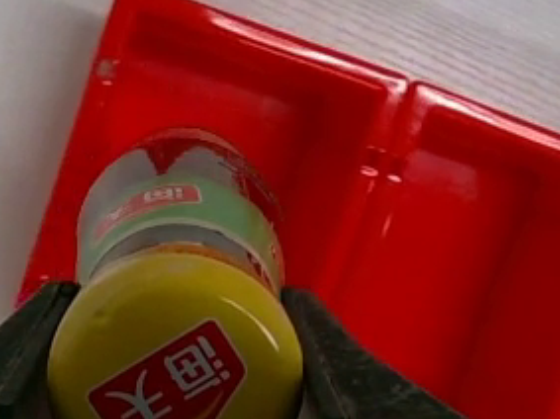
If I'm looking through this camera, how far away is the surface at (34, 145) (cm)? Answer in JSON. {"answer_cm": 35.5}
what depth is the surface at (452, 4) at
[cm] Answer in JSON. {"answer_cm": 38.2}
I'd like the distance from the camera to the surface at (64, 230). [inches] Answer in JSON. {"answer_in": 11.4}
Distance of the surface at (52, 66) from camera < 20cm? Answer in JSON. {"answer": false}
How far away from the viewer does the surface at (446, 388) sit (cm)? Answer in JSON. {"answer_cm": 41.2}
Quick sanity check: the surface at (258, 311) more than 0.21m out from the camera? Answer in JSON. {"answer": false}
